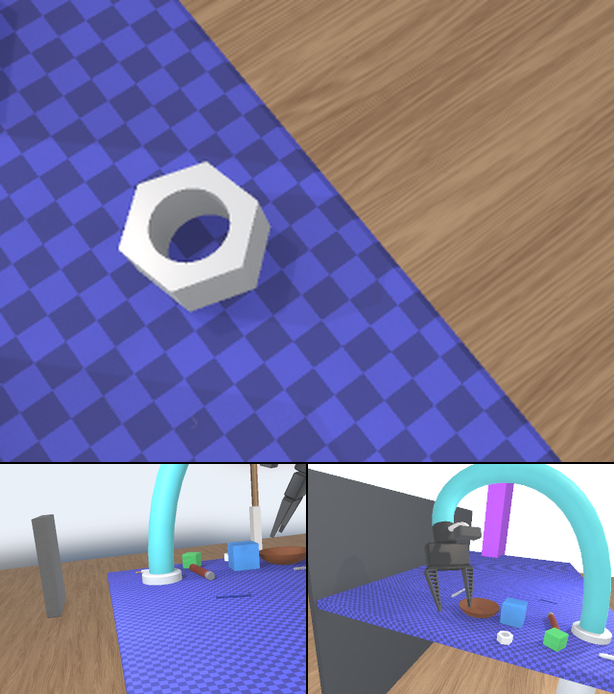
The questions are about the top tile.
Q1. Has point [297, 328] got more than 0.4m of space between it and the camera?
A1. No

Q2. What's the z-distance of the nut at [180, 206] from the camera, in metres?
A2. Around 0.248m

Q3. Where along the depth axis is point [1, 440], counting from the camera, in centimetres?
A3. Around 24.0cm

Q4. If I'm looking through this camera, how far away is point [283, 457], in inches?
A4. Around 8.9in

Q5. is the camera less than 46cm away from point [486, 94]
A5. No

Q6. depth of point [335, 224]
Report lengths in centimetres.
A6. Around 24.9cm

